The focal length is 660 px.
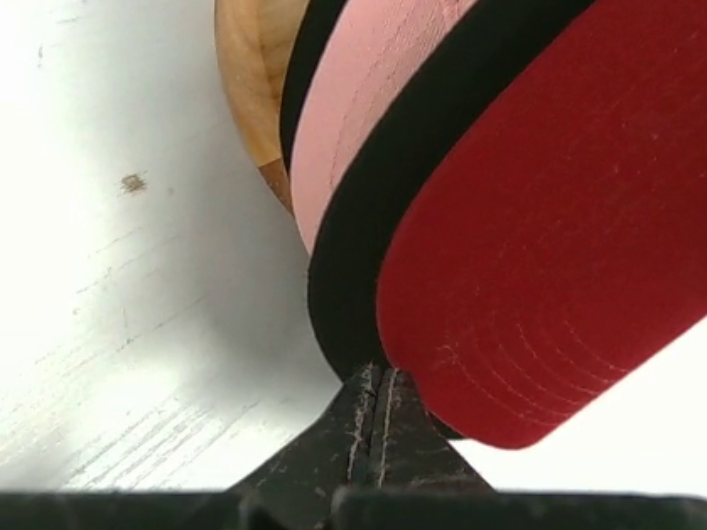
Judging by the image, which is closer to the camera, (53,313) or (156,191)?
(53,313)

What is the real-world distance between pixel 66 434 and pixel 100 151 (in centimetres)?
7.7

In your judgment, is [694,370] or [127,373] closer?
[127,373]

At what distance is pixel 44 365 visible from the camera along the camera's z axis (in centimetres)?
17.2

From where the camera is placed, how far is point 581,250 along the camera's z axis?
5.25 inches

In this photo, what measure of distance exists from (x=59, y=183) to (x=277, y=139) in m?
0.068

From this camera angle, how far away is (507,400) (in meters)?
0.156

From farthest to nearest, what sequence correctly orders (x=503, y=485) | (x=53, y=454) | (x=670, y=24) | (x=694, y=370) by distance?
(x=694, y=370), (x=503, y=485), (x=53, y=454), (x=670, y=24)

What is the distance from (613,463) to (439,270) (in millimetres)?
275

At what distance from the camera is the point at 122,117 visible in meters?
0.197

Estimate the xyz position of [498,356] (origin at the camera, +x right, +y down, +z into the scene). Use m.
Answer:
(0.033, 0.021, 0.149)

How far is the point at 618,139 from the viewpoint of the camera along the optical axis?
11.8cm

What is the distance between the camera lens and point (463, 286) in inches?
5.40

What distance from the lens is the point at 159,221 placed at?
0.200 metres

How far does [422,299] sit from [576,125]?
0.152ft

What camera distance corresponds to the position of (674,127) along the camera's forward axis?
0.382 ft

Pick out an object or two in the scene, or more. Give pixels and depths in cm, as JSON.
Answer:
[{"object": "wooden stand", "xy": [264, 17], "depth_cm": 21.7}]

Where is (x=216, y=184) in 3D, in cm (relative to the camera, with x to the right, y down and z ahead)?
(-4.2, -2.5, 21.4)
